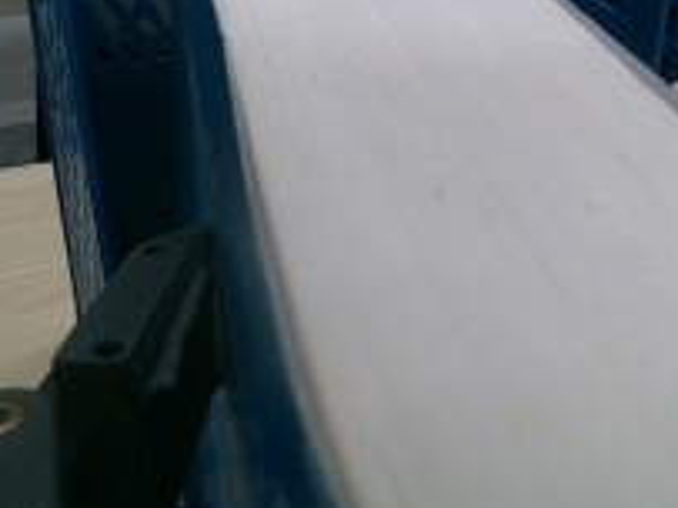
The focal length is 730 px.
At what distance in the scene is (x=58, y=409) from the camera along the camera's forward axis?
70mm

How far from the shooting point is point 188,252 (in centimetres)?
9.3

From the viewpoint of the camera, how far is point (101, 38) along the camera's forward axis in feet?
0.522

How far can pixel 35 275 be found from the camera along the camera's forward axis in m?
0.361

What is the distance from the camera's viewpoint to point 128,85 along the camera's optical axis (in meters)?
0.165

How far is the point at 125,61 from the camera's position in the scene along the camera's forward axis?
6.42 inches

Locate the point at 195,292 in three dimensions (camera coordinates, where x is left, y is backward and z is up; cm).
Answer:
(1.8, -9.1, -0.5)

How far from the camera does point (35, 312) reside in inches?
13.58

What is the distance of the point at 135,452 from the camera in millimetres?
71

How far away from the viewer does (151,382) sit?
0.074 m
